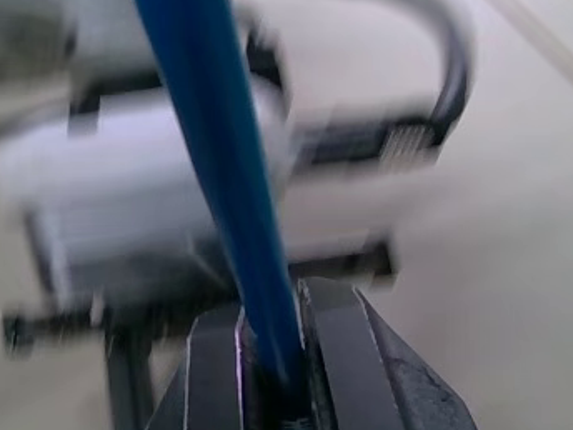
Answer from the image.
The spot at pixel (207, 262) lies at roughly 13.4 cm from the camera.
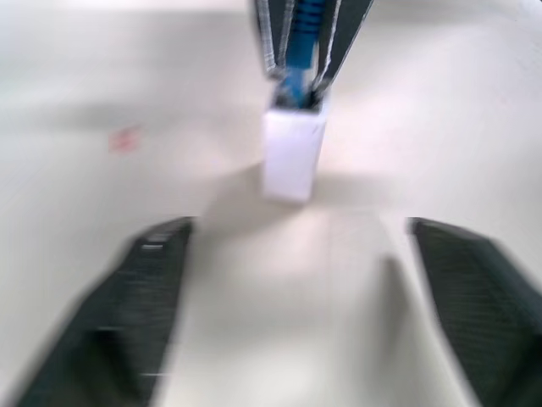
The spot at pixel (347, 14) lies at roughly 7.2 cm from the camera.
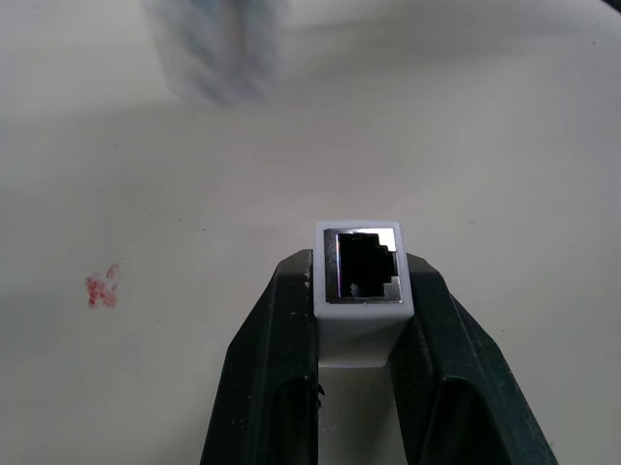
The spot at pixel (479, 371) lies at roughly 6.0 cm from the camera.
